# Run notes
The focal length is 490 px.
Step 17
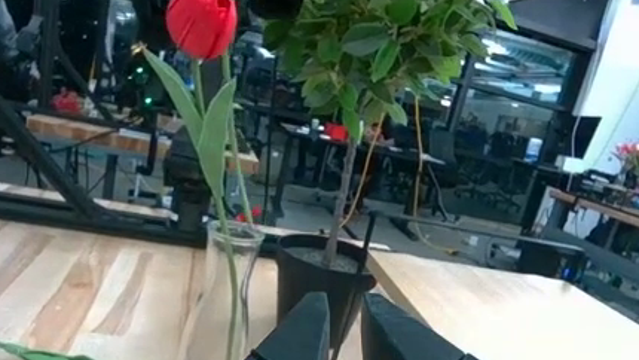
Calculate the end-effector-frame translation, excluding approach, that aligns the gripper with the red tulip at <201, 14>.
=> Left: 7.3 centimeters and up: 7.8 centimeters.
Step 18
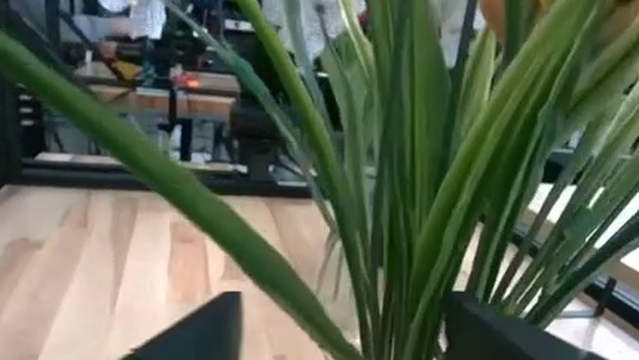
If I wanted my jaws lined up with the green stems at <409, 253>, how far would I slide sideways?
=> Right: 1.4 centimeters.
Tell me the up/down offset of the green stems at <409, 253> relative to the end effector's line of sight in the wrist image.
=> Up: 0.9 centimeters.
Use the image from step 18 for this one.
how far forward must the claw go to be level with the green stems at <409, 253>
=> About 1.6 centimeters.
